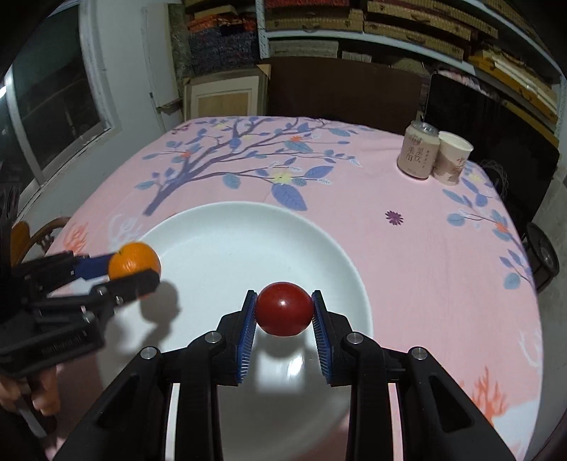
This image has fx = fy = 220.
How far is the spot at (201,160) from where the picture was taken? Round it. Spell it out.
Fifteen inches.

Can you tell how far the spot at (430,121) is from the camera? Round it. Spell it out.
Thirty inches.

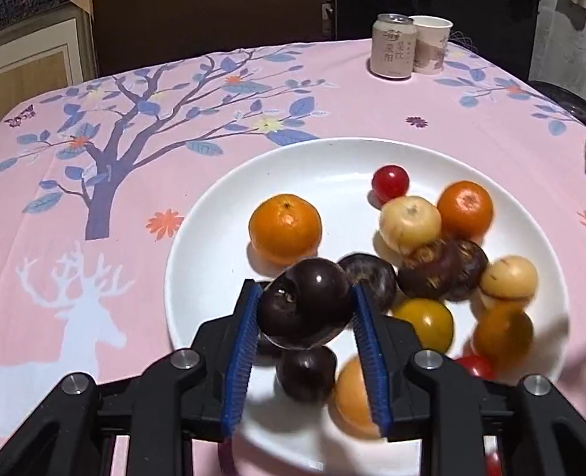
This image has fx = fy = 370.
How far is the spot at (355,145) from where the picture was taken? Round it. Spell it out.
Twelve inches.

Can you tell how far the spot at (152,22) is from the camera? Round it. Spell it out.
Forty-one inches.

